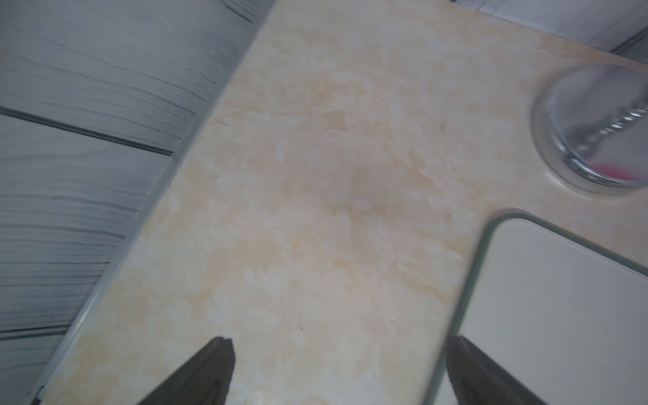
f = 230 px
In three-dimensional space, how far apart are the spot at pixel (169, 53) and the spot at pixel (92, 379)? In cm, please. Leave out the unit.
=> 34.9
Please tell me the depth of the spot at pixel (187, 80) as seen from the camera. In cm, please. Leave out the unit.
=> 31.0
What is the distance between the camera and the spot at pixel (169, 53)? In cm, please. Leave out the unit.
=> 28.8
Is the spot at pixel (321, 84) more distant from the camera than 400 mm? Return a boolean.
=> False
